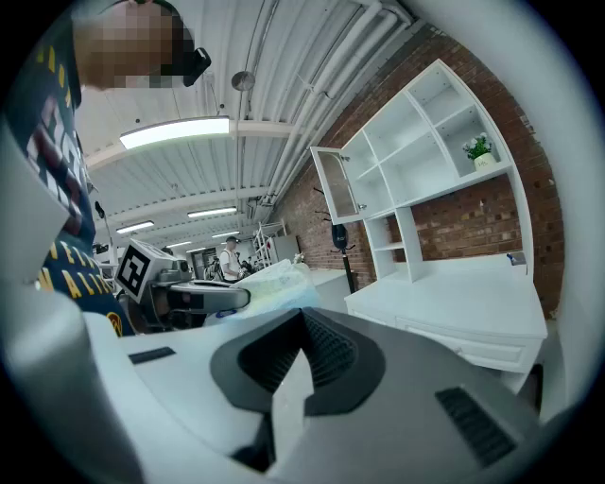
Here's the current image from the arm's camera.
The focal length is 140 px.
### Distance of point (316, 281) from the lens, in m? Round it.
Around 1.7 m.

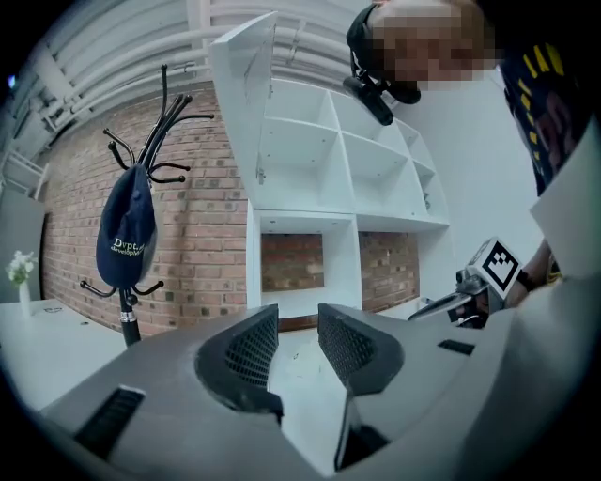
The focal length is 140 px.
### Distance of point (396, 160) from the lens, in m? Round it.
Around 0.6 m.

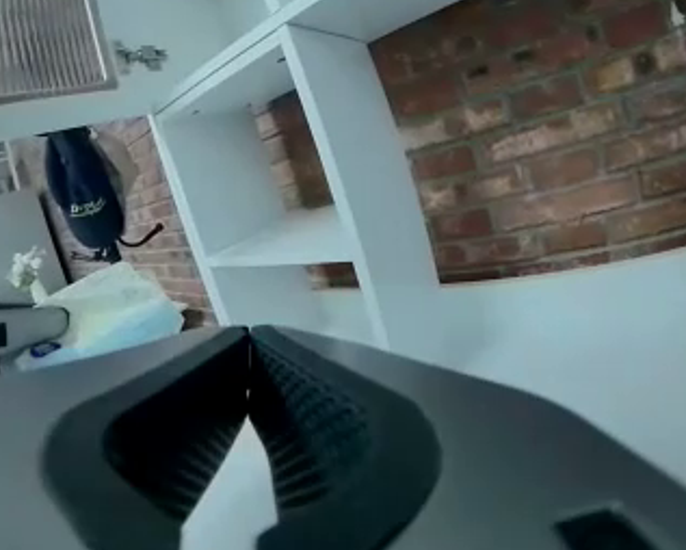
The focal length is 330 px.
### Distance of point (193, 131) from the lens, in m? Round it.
Around 0.5 m.

